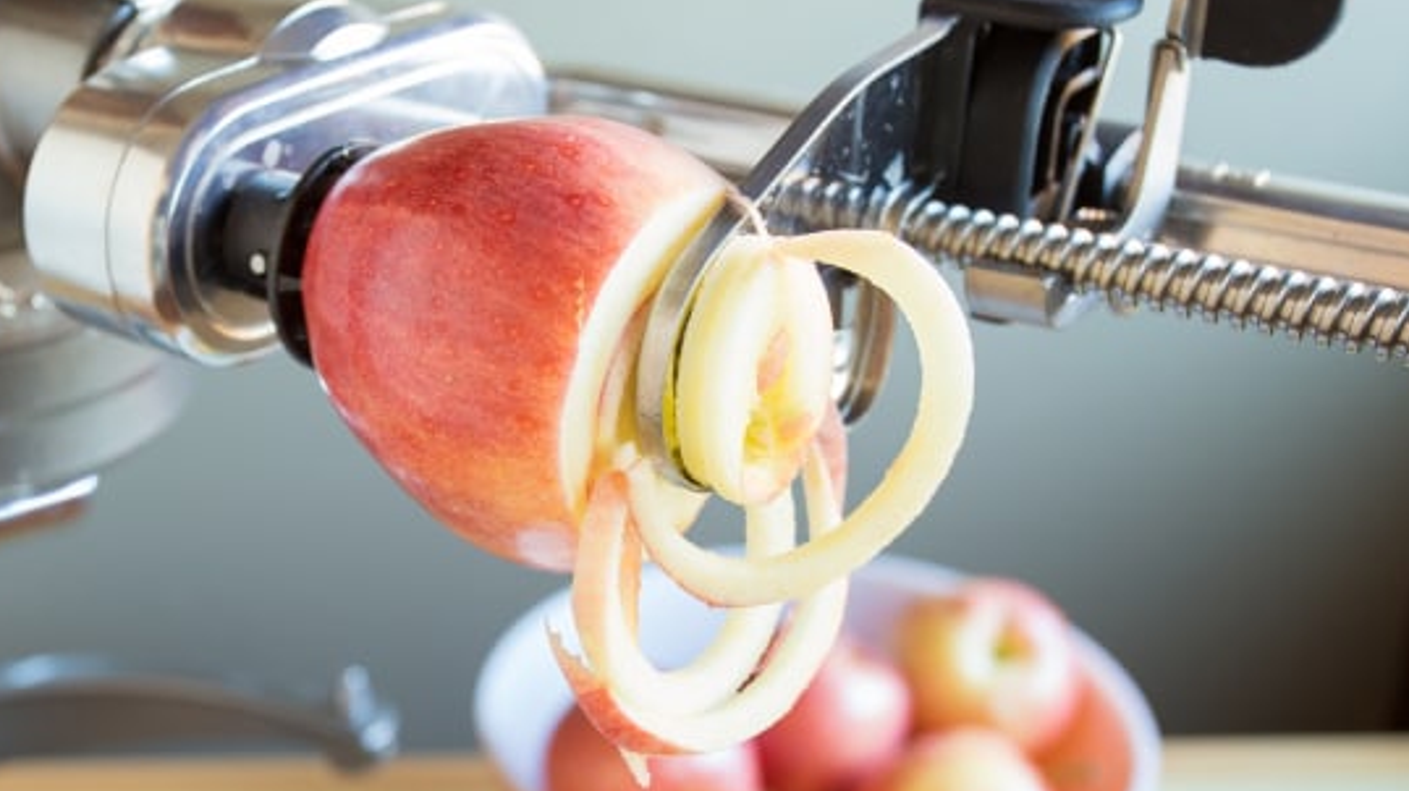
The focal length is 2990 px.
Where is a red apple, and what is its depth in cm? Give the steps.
Position in the image: (493, 310)
Opposite edges: (425, 509), (561, 116)
Size in the image = sqrt((561 - 425)^2 + (509 - 116)^2) = 416 px
True size: about 7.2 cm
Distance = focal length * true size / size in the image = 2990 * 7.2 / 416 = 51.8 cm
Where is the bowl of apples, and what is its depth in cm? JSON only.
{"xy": [841, 787], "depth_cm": 90.9}
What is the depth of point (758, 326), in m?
0.495
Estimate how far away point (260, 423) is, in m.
1.088
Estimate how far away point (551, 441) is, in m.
0.511
